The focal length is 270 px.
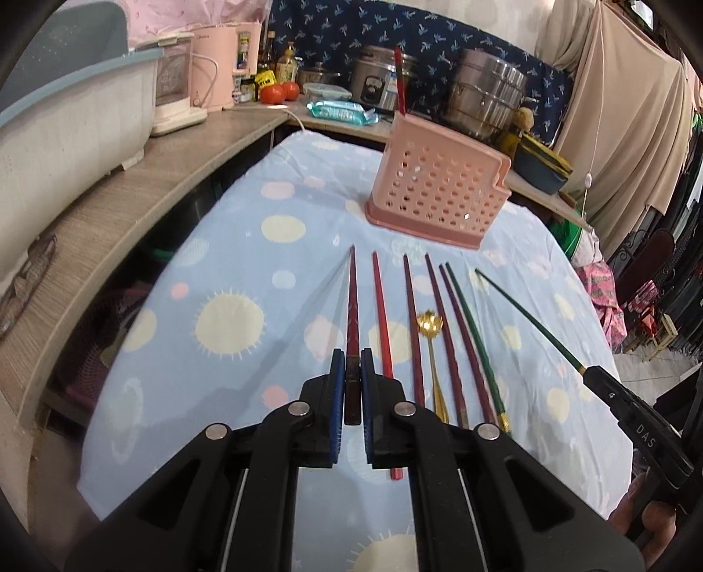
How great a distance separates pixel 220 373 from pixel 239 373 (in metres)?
0.01

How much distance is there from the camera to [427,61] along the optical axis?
33.33 inches

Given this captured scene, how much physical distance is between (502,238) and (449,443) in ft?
1.55

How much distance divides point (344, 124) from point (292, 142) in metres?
0.22

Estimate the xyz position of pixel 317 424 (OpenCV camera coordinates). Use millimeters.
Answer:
(-10, 40, 70)

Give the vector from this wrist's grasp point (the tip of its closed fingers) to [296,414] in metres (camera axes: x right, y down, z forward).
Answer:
(-0.016, 0.002, -0.060)

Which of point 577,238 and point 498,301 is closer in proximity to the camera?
point 498,301

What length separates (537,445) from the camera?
0.19 metres

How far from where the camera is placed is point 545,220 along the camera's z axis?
0.82 m

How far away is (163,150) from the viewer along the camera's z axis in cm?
32.4

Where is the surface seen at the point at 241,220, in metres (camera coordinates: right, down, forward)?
(-0.134, -0.078, 0.302)

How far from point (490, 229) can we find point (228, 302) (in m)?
0.44

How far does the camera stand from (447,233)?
1.192 feet

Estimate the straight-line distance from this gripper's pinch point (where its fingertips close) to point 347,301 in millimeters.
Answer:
130

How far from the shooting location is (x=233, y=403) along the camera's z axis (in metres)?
0.17

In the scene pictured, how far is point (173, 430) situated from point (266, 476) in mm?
162

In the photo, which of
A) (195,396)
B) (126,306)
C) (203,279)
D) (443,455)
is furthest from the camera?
(126,306)

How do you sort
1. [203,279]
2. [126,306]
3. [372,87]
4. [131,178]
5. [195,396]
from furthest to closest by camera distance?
[372,87] > [126,306] > [131,178] > [203,279] > [195,396]

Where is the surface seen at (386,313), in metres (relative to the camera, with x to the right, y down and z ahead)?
(0.033, 0.028, 0.262)

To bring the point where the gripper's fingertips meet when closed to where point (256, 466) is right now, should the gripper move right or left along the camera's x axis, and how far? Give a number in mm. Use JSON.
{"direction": "left", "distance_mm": 21}

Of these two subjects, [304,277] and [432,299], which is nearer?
[304,277]

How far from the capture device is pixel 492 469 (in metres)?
0.04

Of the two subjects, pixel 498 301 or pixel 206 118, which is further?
pixel 206 118

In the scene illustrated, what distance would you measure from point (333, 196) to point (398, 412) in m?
0.35

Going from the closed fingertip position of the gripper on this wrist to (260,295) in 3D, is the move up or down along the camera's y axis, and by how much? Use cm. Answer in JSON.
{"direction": "up", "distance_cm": 2.5}

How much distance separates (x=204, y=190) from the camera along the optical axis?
427 mm

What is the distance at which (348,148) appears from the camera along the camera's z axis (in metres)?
0.54
